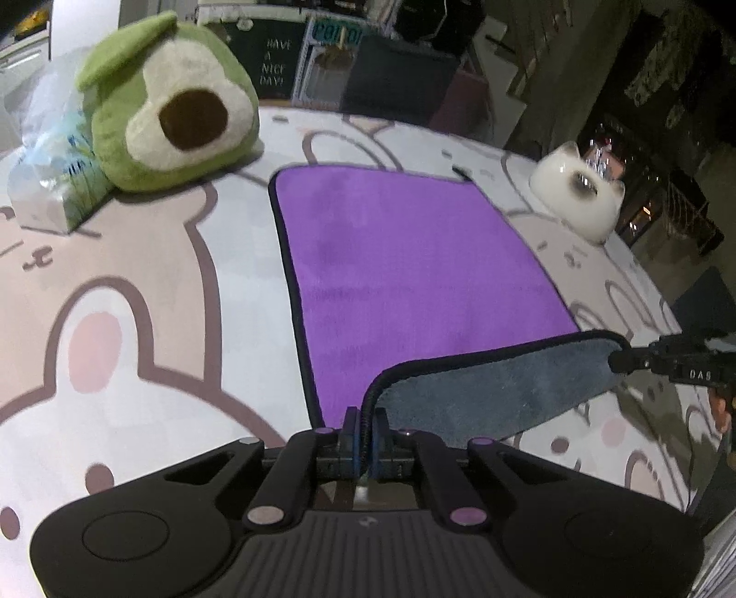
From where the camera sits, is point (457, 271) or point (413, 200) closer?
point (457, 271)

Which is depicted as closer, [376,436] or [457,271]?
[376,436]

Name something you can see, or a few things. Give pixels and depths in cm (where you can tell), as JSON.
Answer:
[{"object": "white cat-shaped ceramic", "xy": [580, 198], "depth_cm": 43.8}, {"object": "green avocado plush", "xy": [171, 106], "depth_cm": 20.8}, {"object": "tissue pack", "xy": [51, 185]}, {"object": "purple towel", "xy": [405, 258], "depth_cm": 29.0}]

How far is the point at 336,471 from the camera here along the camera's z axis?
3.71 inches

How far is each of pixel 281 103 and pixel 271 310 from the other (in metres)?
1.938

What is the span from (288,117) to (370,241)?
285 mm

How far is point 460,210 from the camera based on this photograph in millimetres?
372

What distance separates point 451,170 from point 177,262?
1.268 feet

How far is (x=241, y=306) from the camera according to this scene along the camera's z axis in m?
0.223

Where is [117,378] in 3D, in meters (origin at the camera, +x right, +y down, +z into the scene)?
(-0.152, 0.026, 0.168)

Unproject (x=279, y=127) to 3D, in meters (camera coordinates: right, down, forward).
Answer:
(-0.116, -0.276, 0.385)

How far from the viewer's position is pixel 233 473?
0.246ft

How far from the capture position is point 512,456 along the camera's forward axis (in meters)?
0.084

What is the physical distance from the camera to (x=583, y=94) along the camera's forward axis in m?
1.874

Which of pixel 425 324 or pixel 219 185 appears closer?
pixel 425 324

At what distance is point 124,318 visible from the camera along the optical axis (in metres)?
0.190

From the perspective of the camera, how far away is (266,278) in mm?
242

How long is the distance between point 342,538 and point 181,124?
0.316 metres
